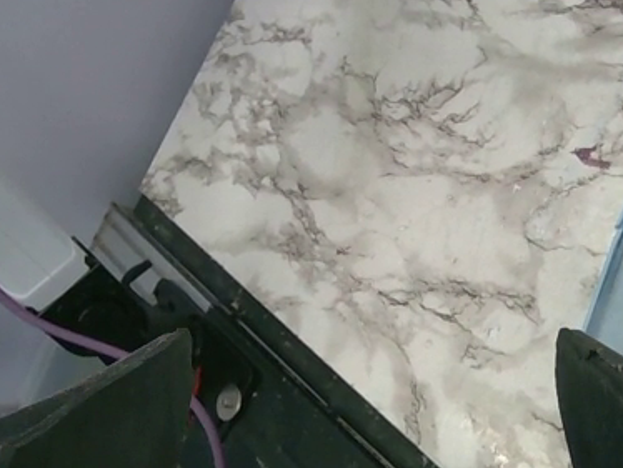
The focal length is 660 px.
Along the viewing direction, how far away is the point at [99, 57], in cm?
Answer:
Estimated at 75.9 centimeters.
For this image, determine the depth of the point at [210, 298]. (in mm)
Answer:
The point at [210, 298] sits about 620 millimeters away.
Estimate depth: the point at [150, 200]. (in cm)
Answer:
76.8 centimeters or so.
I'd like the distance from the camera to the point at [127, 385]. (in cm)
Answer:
Maybe 11.9 centimeters.
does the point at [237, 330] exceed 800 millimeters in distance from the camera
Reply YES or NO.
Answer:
NO
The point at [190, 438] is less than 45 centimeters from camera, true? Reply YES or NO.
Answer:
NO
